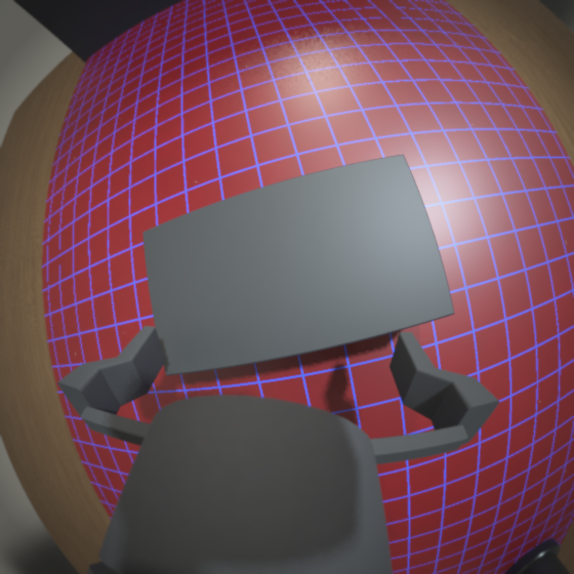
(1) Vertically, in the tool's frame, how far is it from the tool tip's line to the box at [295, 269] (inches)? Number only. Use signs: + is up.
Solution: 1.1
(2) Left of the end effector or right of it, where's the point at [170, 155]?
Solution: left
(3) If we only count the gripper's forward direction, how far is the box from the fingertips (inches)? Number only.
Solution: 0.9
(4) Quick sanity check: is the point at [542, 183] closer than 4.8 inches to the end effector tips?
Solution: No
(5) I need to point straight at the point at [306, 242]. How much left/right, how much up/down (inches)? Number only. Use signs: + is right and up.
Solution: 0.5, 1.6
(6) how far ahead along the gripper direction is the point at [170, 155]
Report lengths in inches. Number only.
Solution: 5.6
